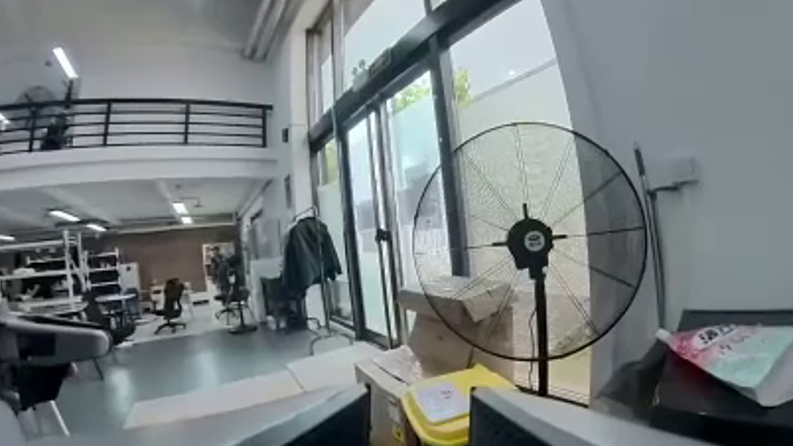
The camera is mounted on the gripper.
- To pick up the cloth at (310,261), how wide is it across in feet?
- 2 feet
